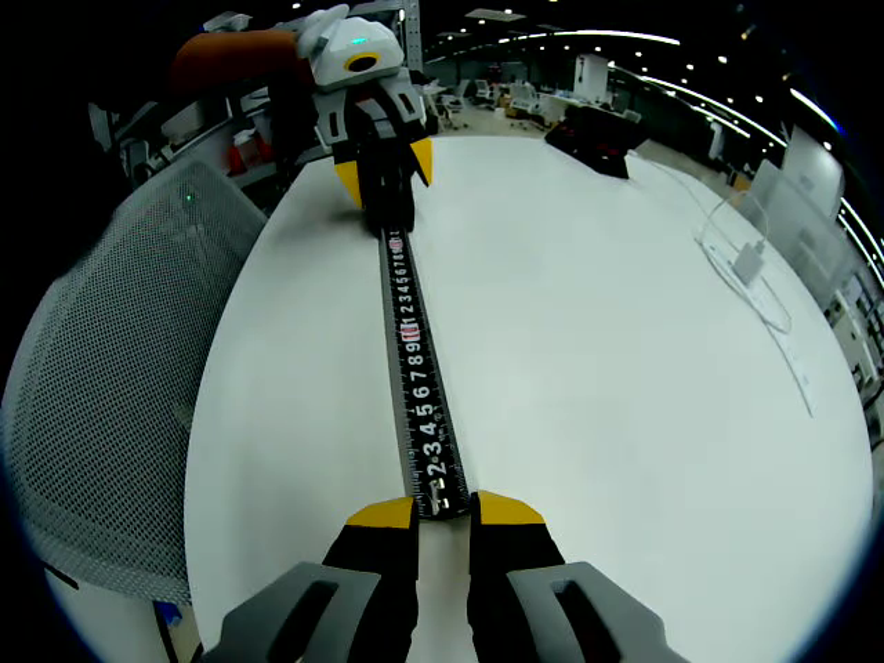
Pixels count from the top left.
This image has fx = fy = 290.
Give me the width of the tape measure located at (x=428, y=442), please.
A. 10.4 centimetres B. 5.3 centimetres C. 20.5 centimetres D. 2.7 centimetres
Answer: D.
